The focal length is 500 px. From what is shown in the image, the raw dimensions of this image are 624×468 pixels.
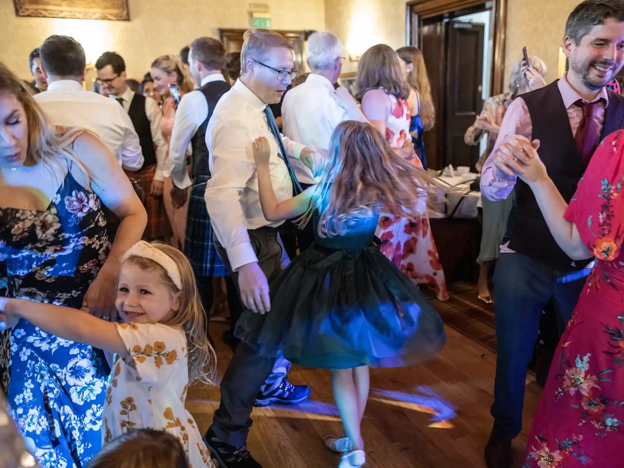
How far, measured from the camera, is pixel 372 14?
7.18 metres

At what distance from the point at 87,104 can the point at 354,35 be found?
5.82 metres

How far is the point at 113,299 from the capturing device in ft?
4.71

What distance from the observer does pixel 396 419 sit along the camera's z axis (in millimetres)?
2272

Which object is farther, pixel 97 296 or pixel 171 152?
pixel 171 152

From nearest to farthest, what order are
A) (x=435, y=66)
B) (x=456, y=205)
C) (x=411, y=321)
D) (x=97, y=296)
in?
(x=97, y=296)
(x=411, y=321)
(x=456, y=205)
(x=435, y=66)

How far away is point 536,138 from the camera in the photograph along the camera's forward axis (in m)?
1.71

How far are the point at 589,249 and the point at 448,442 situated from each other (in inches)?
47.3

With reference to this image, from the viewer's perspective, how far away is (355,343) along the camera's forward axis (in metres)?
1.70

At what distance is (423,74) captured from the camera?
13.1 feet

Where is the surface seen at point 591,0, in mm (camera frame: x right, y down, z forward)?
(923, -771, 1642)

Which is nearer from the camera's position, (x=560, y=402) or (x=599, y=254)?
(x=599, y=254)

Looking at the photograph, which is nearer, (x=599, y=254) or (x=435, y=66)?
(x=599, y=254)

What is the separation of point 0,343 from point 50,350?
205mm

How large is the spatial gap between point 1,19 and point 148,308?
747 centimetres

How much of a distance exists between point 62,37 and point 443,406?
103 inches

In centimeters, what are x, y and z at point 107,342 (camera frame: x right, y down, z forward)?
(-48, 25, 119)

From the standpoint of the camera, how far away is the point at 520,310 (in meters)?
1.78

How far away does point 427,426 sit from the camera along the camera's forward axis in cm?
221

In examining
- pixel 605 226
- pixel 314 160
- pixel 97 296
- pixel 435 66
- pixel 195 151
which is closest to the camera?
pixel 605 226

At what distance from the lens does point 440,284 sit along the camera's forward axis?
3.67m

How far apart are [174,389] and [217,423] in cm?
58

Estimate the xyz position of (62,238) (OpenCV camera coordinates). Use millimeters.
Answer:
(-704, 12, 1441)
